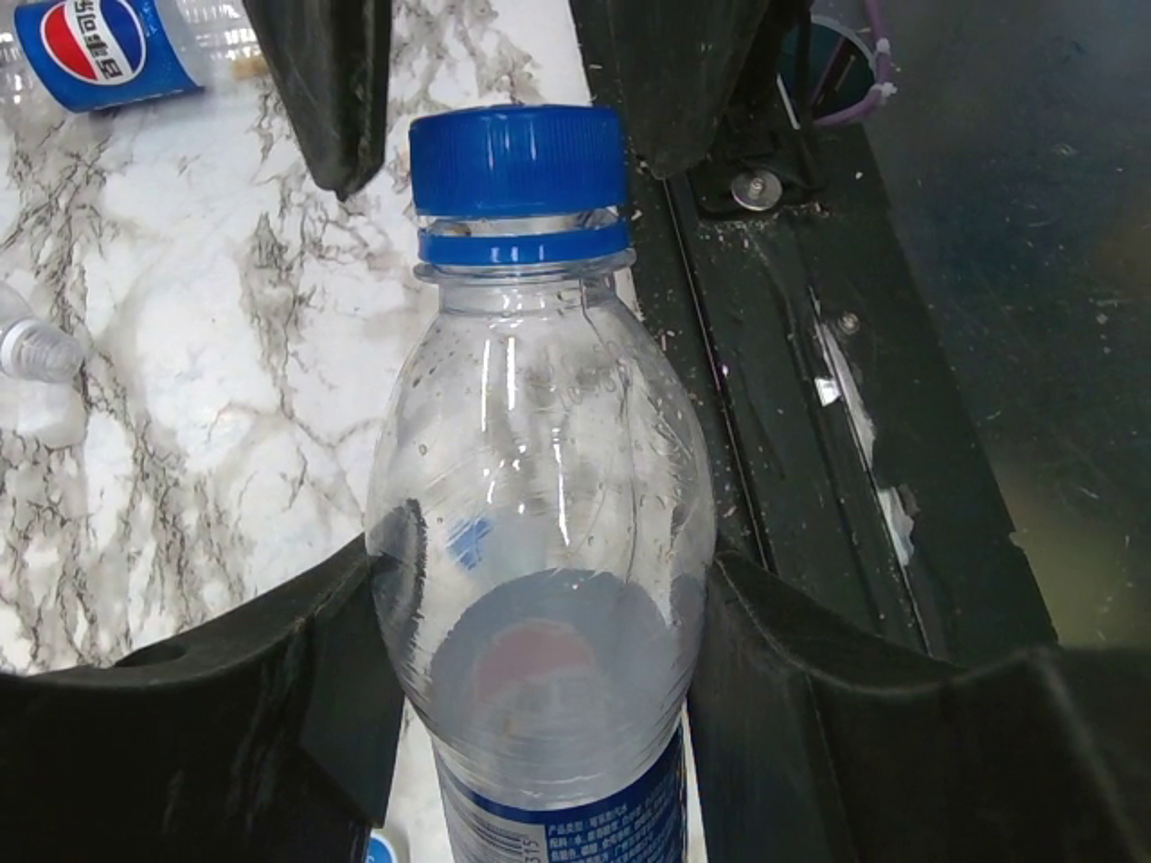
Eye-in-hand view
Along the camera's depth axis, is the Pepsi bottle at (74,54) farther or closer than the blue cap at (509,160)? farther
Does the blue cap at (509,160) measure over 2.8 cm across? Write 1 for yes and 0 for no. 0
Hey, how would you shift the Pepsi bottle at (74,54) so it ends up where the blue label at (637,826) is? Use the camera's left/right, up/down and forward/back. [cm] 29.6 right, then 28.1 down, then 28.3 back
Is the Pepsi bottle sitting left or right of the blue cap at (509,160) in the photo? left
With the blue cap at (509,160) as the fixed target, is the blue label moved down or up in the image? up
